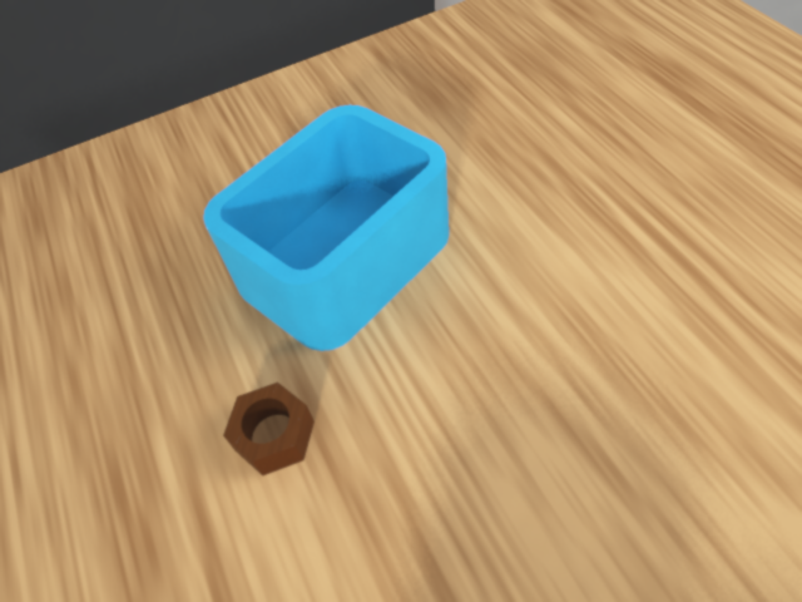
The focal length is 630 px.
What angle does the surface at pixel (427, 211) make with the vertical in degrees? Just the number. 0
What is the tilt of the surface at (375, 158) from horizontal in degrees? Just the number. 90
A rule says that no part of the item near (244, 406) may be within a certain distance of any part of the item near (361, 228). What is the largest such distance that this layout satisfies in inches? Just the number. 0.9
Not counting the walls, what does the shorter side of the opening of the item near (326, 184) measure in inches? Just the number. 1.9
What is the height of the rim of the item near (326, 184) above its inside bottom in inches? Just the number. 1.5
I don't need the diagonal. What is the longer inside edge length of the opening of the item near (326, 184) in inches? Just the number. 2.8
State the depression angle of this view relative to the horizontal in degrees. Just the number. 54
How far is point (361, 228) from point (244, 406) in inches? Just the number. 2.9
